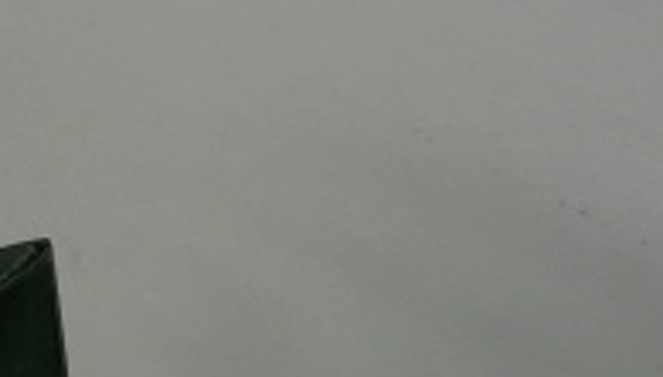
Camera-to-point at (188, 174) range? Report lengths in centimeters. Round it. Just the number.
18
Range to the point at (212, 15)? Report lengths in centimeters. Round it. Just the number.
23
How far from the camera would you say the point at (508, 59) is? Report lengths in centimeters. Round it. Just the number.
21
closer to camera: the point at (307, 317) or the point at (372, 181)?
point at (307, 317)
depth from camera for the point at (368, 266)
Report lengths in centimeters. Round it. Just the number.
16
